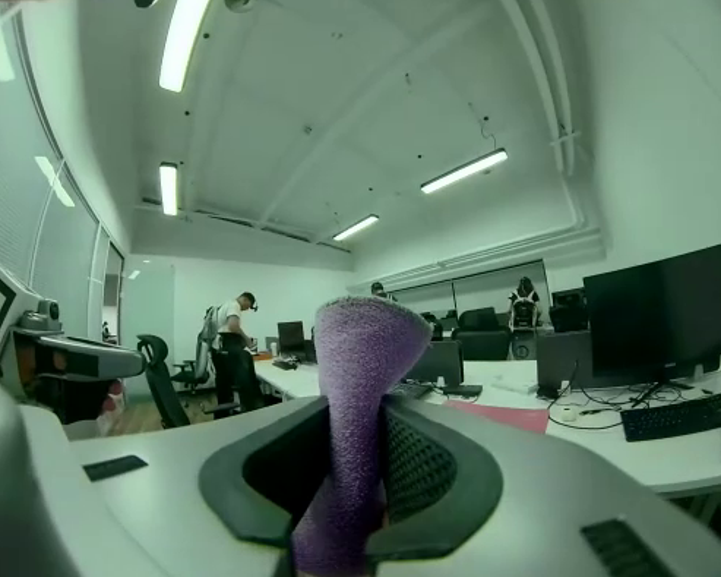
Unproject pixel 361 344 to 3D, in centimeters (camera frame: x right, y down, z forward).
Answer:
(0.1, 2.5, 9.7)

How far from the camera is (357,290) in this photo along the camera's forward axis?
5793 millimetres

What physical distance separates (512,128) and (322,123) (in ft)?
8.16

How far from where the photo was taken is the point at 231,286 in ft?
12.97

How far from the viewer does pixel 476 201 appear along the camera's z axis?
3.62 metres

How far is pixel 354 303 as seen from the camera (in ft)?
0.35

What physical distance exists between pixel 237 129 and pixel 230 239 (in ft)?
7.82

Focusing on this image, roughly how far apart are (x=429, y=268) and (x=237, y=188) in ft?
12.54

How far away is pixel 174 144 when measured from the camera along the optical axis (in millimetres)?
2183

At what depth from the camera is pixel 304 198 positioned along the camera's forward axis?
12.753ft

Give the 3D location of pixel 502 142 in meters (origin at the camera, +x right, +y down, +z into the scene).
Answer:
(1.991, -2.030, 2.445)

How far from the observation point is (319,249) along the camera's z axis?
5.57 meters

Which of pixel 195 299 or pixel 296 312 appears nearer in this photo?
pixel 195 299

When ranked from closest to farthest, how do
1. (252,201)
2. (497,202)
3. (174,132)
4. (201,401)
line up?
1. (174,132)
2. (201,401)
3. (497,202)
4. (252,201)

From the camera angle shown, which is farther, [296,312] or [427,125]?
[296,312]

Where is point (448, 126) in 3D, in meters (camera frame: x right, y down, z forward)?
(1.140, -2.088, 2.369)

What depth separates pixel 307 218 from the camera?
462.3cm

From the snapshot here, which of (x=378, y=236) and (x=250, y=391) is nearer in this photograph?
(x=250, y=391)

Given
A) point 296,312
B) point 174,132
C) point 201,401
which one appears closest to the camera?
point 174,132

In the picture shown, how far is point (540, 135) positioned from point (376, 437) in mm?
3884

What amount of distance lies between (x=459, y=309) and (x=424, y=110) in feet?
11.48

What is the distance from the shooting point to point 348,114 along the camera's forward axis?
204.8 centimetres

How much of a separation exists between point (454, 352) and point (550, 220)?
324.1 centimetres
